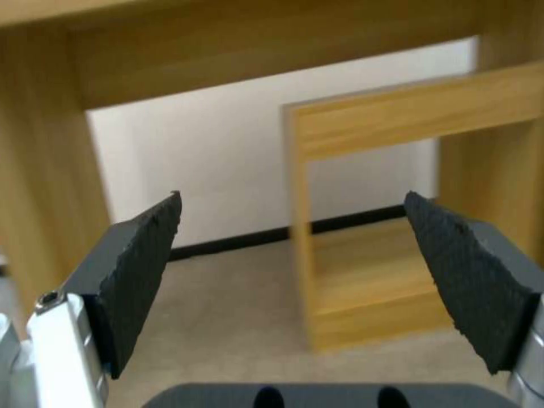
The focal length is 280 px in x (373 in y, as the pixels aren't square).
camera proximity the surface at (372,288) vs the surface at (339,119): The surface at (339,119).
the surface at (372,288) to the surface at (324,79) straight line: 68.4 cm.
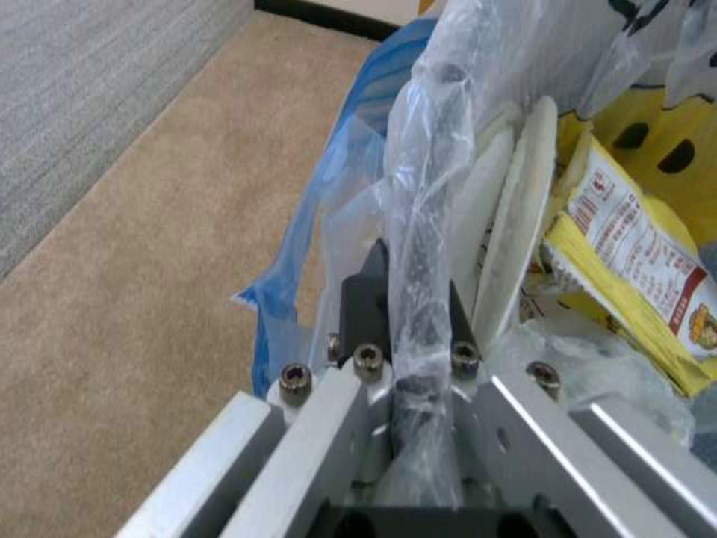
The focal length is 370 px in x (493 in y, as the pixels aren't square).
camera proximity the surface at (213,263) vs the surface at (292,28): The surface at (213,263).
the surface at (509,141) to the surface at (237,325) straight line: 47.4 cm.
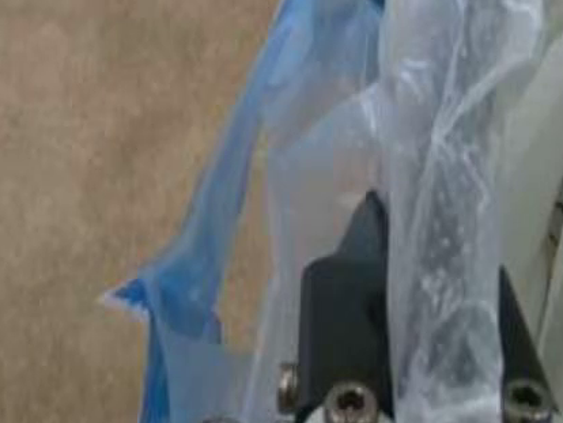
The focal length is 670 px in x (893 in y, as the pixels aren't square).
camera proximity the surface at (22,80) vs the surface at (404,388): The surface at (404,388).
the surface at (22,80) to the surface at (404,388) straight line: 74.7 cm.
